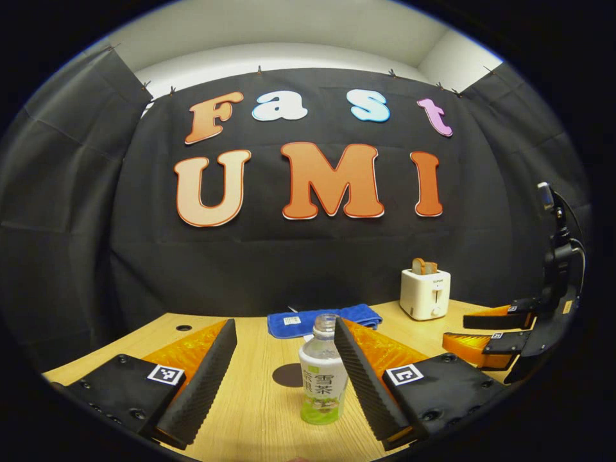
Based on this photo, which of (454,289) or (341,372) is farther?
(454,289)

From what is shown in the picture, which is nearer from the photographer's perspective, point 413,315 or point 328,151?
point 413,315

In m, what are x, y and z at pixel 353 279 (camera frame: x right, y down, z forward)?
(0.162, 0.191, 0.691)

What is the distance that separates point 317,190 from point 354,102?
22.48 inches

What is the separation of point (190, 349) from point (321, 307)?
64.9cm

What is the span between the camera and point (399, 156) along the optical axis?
0.730m

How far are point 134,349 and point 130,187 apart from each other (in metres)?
0.753

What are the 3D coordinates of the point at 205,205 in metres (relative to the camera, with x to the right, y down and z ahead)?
(-0.364, -0.106, 0.664)

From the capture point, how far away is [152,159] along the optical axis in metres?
0.687

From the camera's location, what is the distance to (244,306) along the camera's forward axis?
64.4cm

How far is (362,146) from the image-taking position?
712 mm

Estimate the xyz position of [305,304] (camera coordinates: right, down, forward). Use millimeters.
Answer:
(-3, 288, 669)

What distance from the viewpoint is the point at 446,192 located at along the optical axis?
2.399 ft

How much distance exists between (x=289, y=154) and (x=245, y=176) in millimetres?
182

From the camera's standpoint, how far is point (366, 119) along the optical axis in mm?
747

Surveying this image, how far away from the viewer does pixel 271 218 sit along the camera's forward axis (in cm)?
66.4

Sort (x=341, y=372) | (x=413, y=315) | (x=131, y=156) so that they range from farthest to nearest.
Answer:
1. (x=131, y=156)
2. (x=413, y=315)
3. (x=341, y=372)

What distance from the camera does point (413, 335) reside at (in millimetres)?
436

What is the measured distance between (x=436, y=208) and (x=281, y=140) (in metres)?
0.691

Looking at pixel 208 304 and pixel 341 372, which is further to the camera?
pixel 208 304

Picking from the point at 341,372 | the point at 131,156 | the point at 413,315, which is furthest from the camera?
the point at 131,156

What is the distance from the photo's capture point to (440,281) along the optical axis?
19.95 inches

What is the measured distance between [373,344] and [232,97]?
1.198 metres
